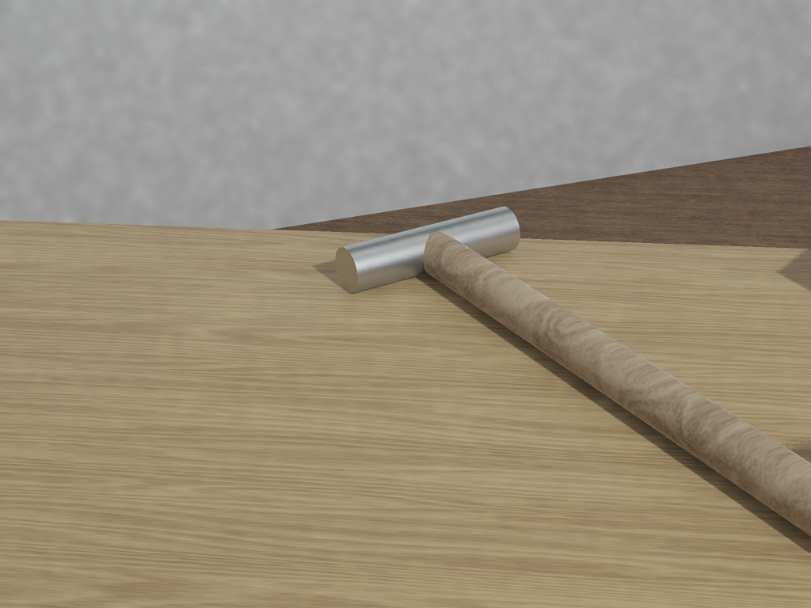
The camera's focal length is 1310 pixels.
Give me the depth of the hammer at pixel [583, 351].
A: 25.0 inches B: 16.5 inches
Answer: A
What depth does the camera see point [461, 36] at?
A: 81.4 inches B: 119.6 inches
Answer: B
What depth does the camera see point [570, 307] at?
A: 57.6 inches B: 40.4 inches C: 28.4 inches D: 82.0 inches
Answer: C
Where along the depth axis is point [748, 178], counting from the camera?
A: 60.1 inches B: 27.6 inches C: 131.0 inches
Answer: C
